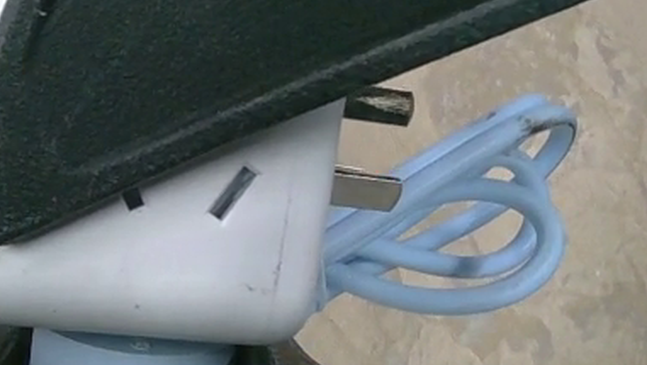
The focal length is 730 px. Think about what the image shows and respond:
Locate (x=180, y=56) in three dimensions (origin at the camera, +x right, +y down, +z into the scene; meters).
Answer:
(-0.015, -0.013, 0.076)

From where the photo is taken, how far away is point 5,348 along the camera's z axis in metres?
0.111

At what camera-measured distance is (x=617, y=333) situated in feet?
1.186

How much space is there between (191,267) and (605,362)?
11.98 inches

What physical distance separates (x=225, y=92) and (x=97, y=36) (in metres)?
0.015

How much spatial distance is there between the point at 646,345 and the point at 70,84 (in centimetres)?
34.4

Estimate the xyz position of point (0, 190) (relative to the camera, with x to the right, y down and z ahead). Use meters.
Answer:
(-0.035, 0.001, 0.076)

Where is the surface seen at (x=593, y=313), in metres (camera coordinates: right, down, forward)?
(0.122, 0.061, 0.364)

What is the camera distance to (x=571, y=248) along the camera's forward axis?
38.0cm

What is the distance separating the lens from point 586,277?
374 mm

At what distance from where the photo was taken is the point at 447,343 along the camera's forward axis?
1.117ft

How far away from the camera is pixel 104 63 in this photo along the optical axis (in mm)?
75

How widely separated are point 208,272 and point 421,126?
31.5cm

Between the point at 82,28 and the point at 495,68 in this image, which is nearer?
the point at 82,28

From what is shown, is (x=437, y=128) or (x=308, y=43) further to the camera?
(x=437, y=128)

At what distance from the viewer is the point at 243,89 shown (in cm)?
7.8

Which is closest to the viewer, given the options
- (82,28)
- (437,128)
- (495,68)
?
(82,28)

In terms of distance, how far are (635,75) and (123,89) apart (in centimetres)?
42.4

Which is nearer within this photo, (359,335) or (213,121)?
(213,121)

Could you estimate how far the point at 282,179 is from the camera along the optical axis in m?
0.093

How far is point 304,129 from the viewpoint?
0.303 ft

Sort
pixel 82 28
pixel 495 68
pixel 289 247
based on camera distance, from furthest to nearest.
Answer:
pixel 495 68
pixel 289 247
pixel 82 28

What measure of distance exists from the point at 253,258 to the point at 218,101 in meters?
0.025
